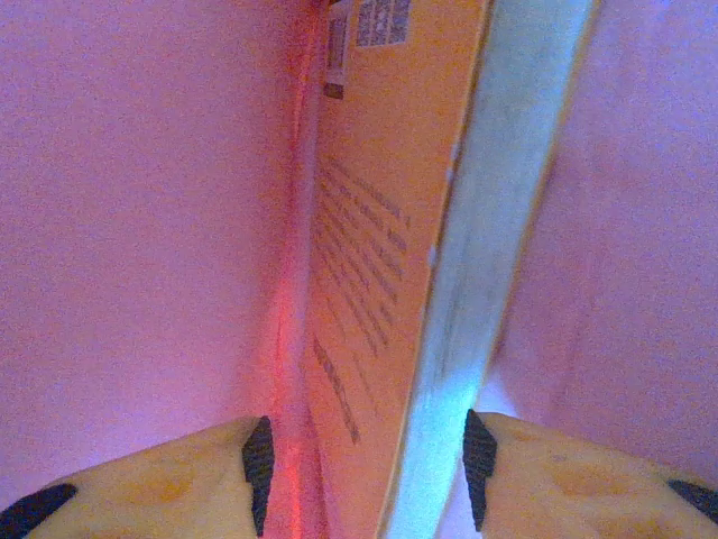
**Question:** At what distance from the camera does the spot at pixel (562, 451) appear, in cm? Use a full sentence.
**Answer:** The distance between the lens and the spot at pixel (562, 451) is 7.1 cm.

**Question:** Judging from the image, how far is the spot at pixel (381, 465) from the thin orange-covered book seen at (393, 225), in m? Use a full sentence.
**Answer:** distance from the spot at pixel (381, 465) to the thin orange-covered book seen at (393, 225) is roughly 0.058 m

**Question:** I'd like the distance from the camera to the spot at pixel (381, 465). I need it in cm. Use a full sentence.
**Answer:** Seen from the camera, the spot at pixel (381, 465) lies at a depth of 10.7 cm.

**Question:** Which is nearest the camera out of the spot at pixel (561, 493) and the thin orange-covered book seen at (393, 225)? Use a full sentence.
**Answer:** The spot at pixel (561, 493) and the thin orange-covered book seen at (393, 225) differ in depth, and the closer of them is the spot at pixel (561, 493).

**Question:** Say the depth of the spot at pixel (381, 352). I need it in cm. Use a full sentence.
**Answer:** Seen from the camera, the spot at pixel (381, 352) lies at a depth of 10.7 cm.

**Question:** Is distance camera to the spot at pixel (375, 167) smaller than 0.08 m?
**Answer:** no

